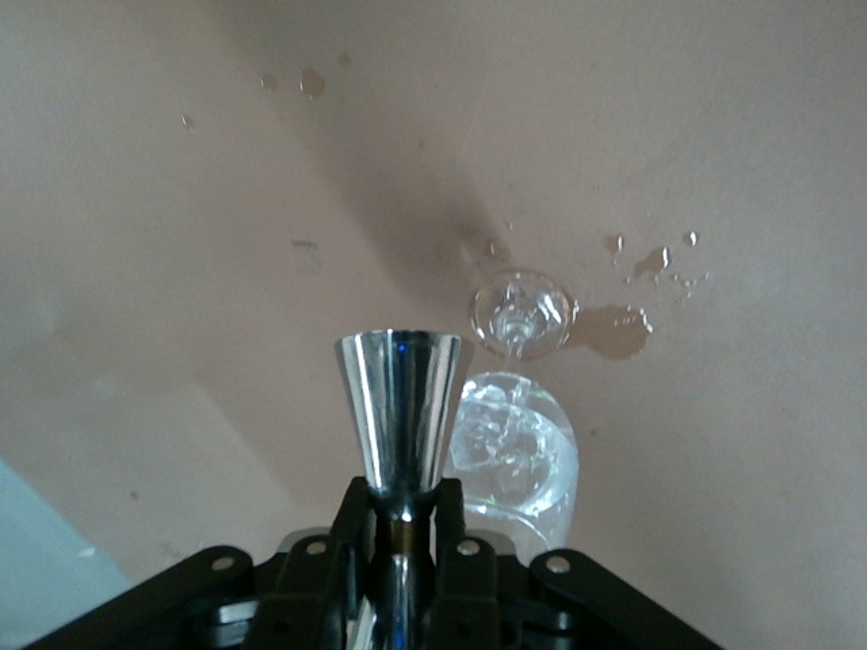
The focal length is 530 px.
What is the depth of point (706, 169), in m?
0.296
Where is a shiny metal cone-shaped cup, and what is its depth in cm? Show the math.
Pixel: (404, 375)
Edge pixels: (403, 331), (403, 520)
Apparent span = 520 − 331 = 189 px
Physical span ≈ 4.9 cm
Distance from the camera = focal length × physical span / apparent span = 530 × 4.9 / 189 = 13.7 cm
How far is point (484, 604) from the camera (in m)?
0.092
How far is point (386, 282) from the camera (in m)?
0.378
